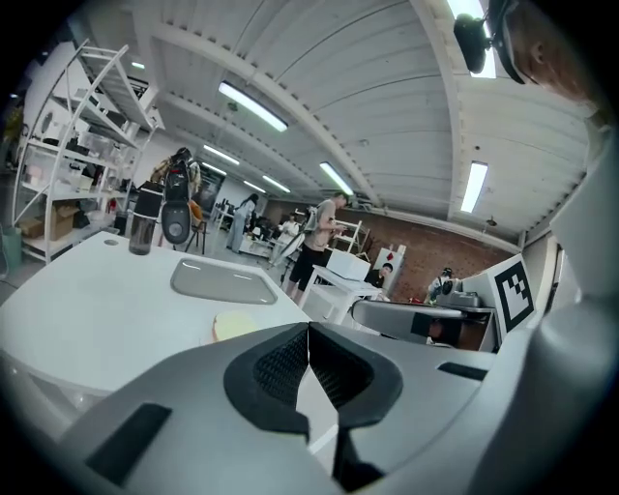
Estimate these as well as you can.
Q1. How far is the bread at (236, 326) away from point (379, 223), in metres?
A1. around 4.337 m

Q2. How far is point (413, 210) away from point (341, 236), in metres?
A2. around 2.188 m

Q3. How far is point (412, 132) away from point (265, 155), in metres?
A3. around 3.501 m

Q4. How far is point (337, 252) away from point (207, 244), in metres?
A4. around 3.074 m

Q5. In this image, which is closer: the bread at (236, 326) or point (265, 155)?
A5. the bread at (236, 326)

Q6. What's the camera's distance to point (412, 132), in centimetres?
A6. around 146.0 cm

